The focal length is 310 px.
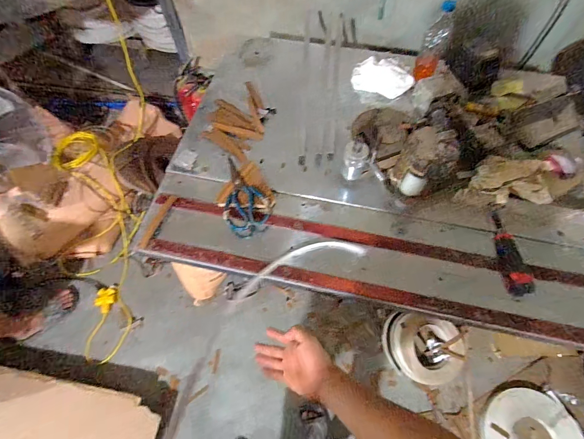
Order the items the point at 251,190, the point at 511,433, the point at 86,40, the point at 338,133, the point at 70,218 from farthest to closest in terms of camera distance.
1. the point at 86,40
2. the point at 70,218
3. the point at 511,433
4. the point at 338,133
5. the point at 251,190

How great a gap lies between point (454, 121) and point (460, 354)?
3.332ft

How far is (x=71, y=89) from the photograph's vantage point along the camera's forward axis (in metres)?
1.88

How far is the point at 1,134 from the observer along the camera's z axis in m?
1.51

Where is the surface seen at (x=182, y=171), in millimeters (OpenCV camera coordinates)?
(-290, -128, 834)

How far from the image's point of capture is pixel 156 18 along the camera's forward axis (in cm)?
208.4

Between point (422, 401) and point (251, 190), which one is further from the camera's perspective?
point (422, 401)

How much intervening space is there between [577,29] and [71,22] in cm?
247.0

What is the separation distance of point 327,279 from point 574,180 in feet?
2.18

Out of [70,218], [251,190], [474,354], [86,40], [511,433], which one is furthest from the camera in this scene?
[86,40]

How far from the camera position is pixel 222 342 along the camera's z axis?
4.891 feet

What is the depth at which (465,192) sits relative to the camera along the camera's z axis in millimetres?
747

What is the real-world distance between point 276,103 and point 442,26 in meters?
0.50

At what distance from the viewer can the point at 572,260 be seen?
0.74 m

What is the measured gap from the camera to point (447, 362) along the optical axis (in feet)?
4.30

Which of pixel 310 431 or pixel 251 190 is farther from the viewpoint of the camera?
pixel 310 431

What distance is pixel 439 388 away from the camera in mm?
1306

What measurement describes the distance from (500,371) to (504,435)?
25.6cm

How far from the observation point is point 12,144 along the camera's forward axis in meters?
1.56

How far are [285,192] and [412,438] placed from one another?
1.826ft

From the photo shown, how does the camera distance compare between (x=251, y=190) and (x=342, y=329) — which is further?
(x=342, y=329)

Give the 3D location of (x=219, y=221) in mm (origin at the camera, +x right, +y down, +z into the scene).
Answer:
(-174, 4, 762)

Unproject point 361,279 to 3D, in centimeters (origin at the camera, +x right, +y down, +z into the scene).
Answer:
(16.7, 14.2, 74.4)
